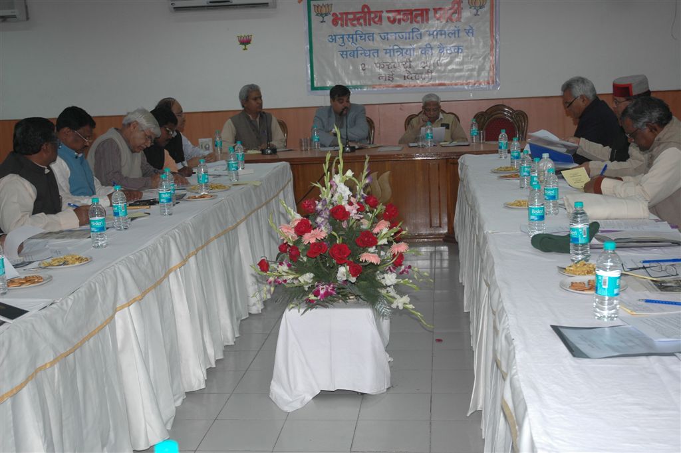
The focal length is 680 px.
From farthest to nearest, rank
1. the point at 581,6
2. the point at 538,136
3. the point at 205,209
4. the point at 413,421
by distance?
the point at 581,6
the point at 538,136
the point at 205,209
the point at 413,421

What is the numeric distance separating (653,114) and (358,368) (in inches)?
73.5

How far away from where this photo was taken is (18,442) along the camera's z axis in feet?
6.21

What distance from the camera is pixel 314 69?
8.20m

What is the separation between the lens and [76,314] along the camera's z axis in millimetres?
2188

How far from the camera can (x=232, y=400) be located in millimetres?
3154

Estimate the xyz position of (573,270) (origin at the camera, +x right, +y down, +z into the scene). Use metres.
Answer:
(0.75, 0.14, 2.20)

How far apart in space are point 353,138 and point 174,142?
1817 millimetres

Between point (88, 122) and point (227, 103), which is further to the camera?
point (227, 103)

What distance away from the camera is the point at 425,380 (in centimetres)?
327

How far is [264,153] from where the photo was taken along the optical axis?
651 centimetres

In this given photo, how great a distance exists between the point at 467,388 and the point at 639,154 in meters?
2.08

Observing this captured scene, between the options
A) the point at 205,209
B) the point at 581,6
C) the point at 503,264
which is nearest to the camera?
the point at 503,264

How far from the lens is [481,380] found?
274 centimetres

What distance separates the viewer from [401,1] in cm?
794

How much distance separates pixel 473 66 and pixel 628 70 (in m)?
1.75

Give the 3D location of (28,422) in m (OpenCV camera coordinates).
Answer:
(-0.87, 0.55, 1.90)

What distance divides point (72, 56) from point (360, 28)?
3.58 meters

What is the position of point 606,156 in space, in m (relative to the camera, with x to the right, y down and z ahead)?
(1.96, -0.51, 5.03)

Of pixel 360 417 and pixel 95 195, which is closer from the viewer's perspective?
pixel 360 417

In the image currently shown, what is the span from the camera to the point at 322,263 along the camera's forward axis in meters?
2.98

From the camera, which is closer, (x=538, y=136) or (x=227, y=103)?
(x=538, y=136)

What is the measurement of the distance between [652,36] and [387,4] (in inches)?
120
